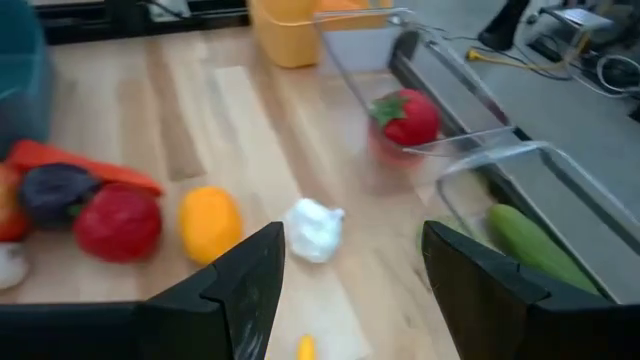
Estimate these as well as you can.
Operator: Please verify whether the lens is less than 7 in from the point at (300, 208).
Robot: No
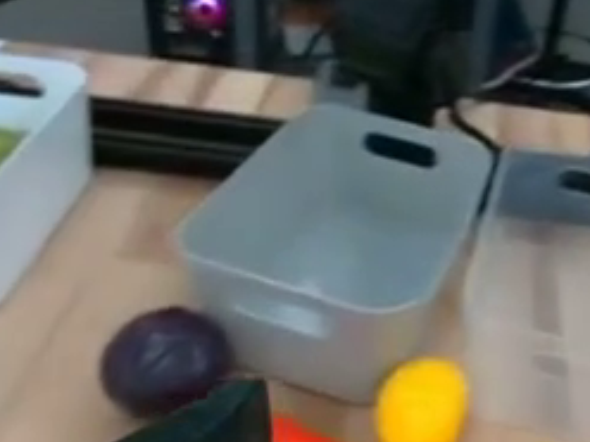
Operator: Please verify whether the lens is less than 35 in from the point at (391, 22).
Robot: Yes
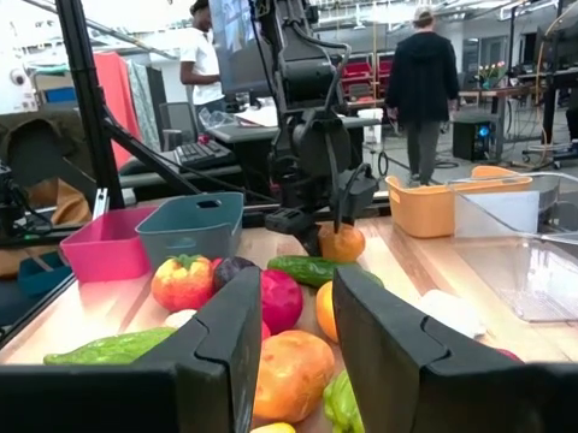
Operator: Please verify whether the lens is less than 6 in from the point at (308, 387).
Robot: No
